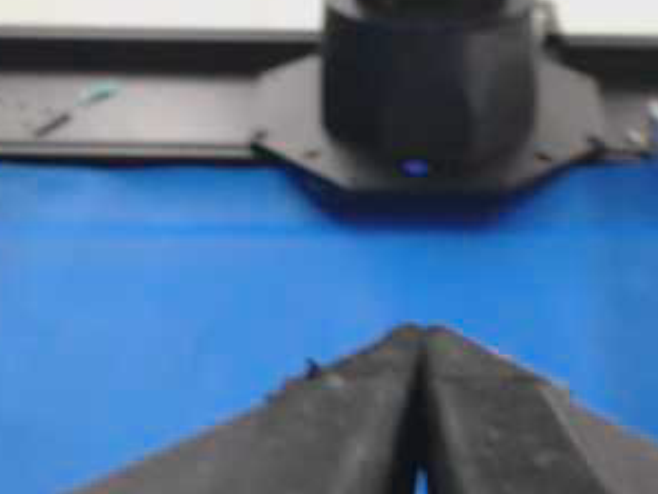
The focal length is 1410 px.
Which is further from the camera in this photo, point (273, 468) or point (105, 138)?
point (105, 138)

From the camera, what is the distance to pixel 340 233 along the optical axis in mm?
744

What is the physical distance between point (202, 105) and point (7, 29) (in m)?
0.16

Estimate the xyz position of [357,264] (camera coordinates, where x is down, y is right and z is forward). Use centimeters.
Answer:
(0.9, 1.5, 72.0)

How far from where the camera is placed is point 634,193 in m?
0.76

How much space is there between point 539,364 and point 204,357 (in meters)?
0.15

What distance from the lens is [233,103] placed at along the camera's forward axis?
2.922 feet

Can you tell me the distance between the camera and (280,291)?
2.295 ft

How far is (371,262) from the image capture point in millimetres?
720

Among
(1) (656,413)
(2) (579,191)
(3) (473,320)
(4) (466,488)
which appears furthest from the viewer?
(2) (579,191)

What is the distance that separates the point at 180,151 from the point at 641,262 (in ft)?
0.86

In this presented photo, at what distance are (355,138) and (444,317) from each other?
0.14 meters

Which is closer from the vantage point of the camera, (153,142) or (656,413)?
(656,413)

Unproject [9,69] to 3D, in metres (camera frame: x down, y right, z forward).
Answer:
(-0.116, -0.209, 0.944)

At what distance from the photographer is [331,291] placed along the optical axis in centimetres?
69.8

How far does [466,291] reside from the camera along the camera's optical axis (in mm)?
696

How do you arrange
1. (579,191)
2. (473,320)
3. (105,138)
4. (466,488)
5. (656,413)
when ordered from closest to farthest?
1. (466,488)
2. (656,413)
3. (473,320)
4. (579,191)
5. (105,138)

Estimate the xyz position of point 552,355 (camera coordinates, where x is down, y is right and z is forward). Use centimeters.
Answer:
(5.0, 10.4, 65.2)

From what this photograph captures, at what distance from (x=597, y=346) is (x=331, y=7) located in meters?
0.24

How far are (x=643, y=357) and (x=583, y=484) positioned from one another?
56.0 centimetres

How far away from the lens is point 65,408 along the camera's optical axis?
2.058 ft

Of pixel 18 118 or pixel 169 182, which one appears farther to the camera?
pixel 18 118

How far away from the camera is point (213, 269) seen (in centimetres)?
71.9
